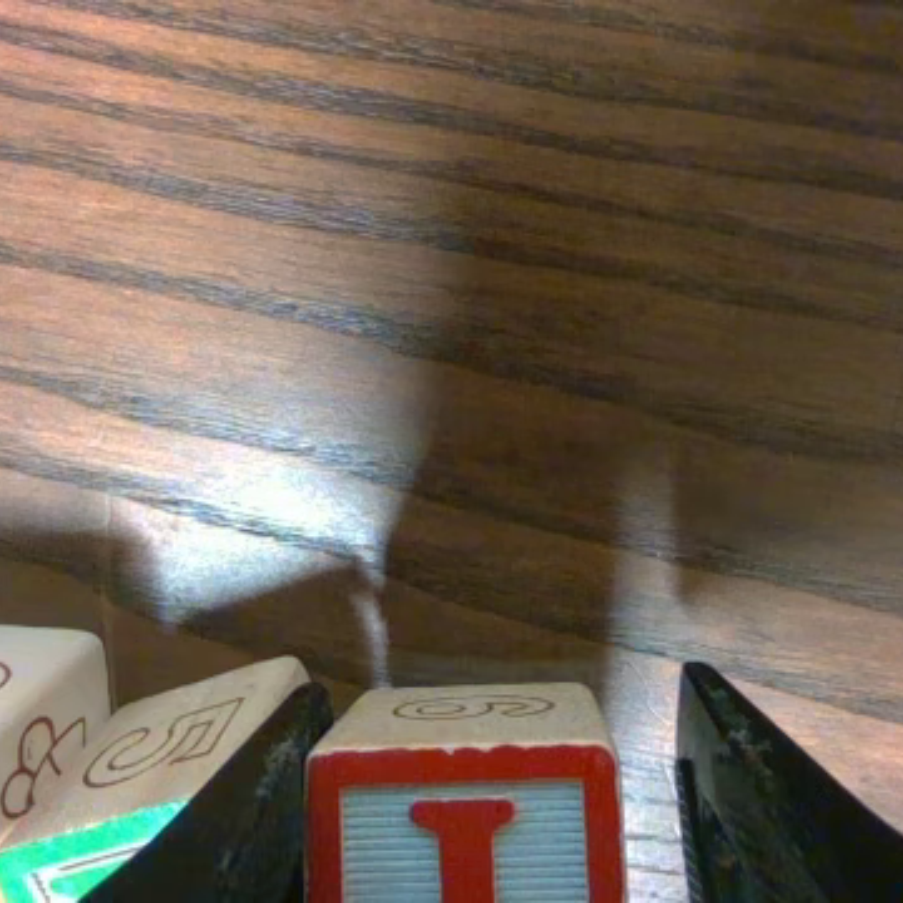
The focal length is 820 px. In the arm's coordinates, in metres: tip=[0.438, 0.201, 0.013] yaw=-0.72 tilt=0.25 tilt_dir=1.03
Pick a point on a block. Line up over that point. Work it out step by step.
Block: pixel (462, 791)
Where the gripper would land: (484, 746)
Gap right in the picture: about -0.001 m
Gap up in the picture: about 0.007 m (measured parallel to the ground, though from here the point appears below the landing spot)
Picture right, in the arm's axes = (cos(yaw), sin(yaw)) = (cos(-0.72), sin(-0.72)) = (0.752, -0.659)
Picture up, in the arm's axes = (-sin(yaw), cos(yaw)) = (0.659, 0.752)
Move = gap right * picture right + gap up * picture up = -0.001 * (0.752, -0.659) + 0.007 * (0.659, 0.752) = (0.004, 0.006) m
Target = tip + move = (0.438, 0.201) + (0.004, 0.006) = (0.442, 0.207) m
Length of the move = sqrt(0.004^2 + 0.006^2) = 0.007 m
Lined up to begin with (within 0.02 m)? 0.007 < 0.02, so yes
